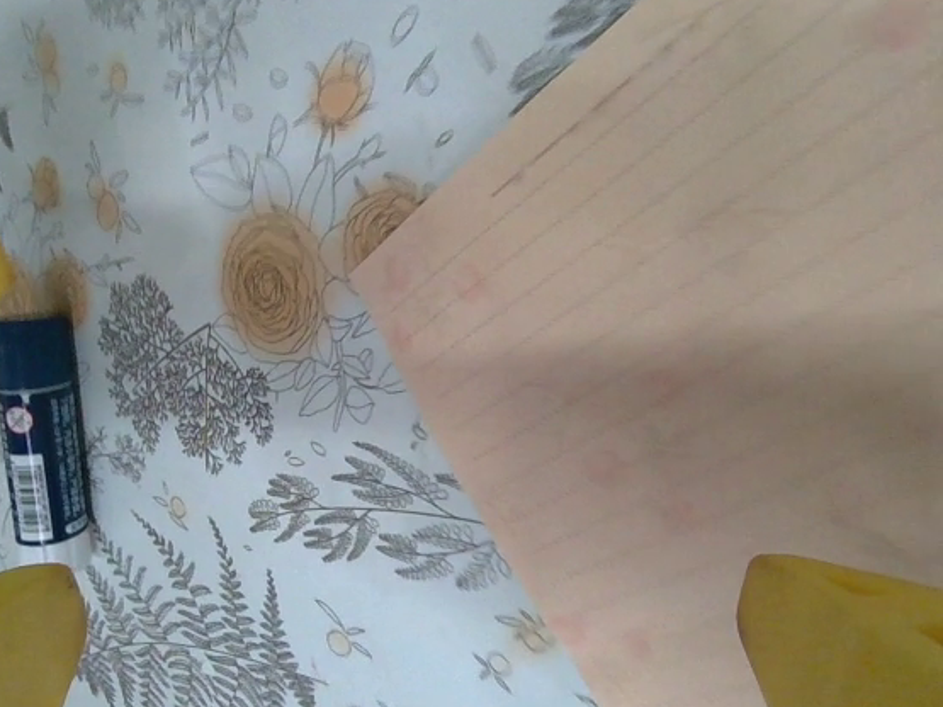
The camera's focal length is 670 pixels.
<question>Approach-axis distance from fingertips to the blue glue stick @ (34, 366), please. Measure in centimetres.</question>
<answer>13.6 centimetres.</answer>
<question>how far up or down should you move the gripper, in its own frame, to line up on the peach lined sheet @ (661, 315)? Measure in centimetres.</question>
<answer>Up 2.3 centimetres.</answer>
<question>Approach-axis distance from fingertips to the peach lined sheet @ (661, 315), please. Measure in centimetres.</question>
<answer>4.7 centimetres.</answer>
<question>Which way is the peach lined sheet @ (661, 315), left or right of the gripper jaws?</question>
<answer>Right.</answer>
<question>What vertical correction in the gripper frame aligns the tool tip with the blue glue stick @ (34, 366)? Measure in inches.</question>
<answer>Down 1.3 inches.</answer>
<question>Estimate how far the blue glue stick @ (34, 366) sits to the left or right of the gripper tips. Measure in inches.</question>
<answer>Left 5.1 inches.</answer>
